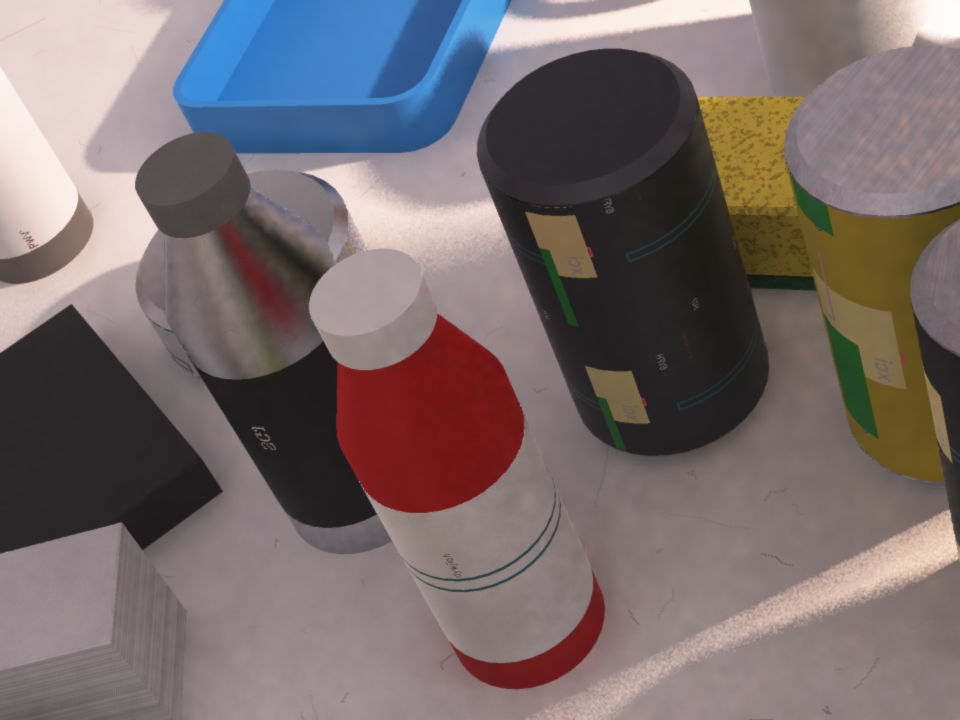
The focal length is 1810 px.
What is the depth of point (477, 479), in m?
0.477
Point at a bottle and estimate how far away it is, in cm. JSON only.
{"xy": [257, 331], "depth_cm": 52.4}
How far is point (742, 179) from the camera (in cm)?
60.7
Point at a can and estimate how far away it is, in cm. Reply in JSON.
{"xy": [627, 248], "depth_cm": 51.6}
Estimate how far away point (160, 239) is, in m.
0.686
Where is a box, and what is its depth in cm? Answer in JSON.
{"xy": [87, 444], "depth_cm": 64.4}
